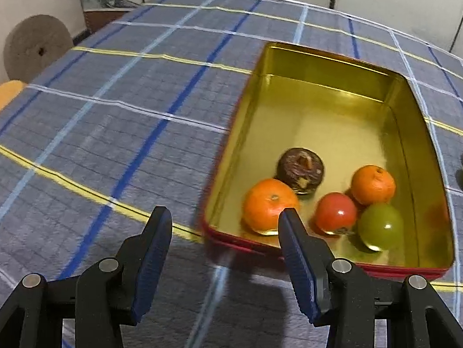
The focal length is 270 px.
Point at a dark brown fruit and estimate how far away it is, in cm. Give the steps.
Pixel: (300, 169)
Edge pixels: (280, 157), (321, 182)
Size in pixels = √((321 − 280)² + (182 − 157)²) = 48 px
Real size ≈ 3.9 cm
Distance from the camera = focal length × real size ÷ size in pixels = 270 × 3.9 ÷ 48 = 21.9 cm
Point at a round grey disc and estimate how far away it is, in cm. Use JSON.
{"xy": [38, 48], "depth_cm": 118.6}
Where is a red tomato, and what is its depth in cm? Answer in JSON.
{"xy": [335, 211], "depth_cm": 17.3}
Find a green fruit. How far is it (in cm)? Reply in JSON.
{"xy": [380, 226], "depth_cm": 16.0}
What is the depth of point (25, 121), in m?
0.270
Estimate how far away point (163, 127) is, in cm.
26.4
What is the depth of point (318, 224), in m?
0.181
